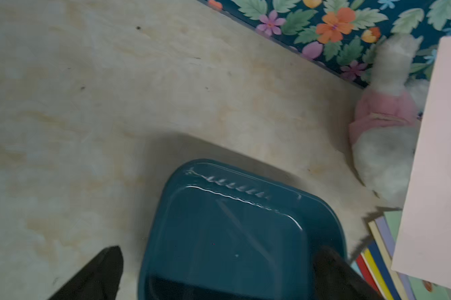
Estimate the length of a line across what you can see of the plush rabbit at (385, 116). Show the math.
Real size ≈ 30.2 cm
Opposite edges: (371, 189), (403, 33)
Size in pixels = √((403 − 371)² + (189 − 33)²) = 159 px
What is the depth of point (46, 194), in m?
0.25
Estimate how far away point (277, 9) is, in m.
0.47
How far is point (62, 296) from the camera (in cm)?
7.0
